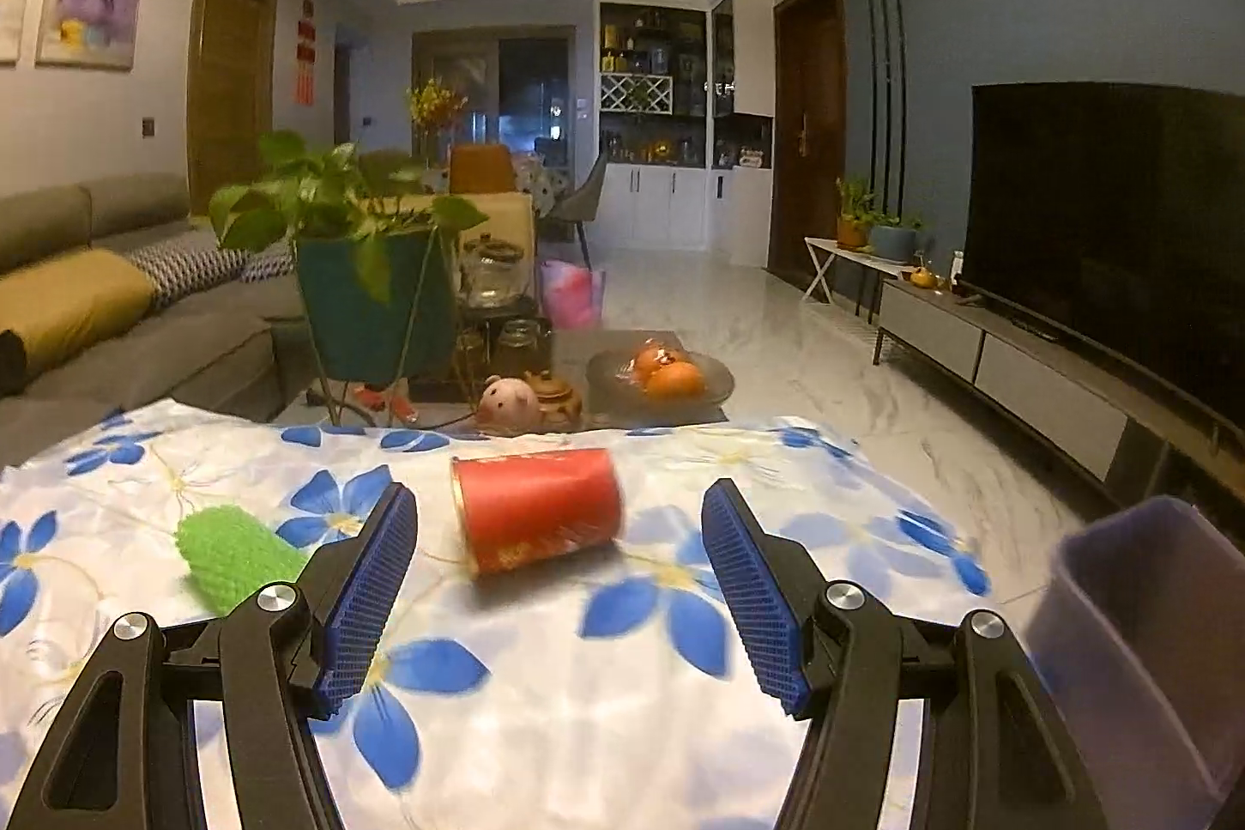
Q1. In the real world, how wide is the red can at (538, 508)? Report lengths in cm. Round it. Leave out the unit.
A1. 6

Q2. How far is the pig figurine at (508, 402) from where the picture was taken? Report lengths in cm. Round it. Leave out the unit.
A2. 62

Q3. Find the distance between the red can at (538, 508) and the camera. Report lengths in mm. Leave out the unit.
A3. 249

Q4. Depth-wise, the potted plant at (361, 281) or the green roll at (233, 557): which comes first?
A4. green roll

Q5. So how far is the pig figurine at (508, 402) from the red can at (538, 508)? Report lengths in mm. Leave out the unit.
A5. 379

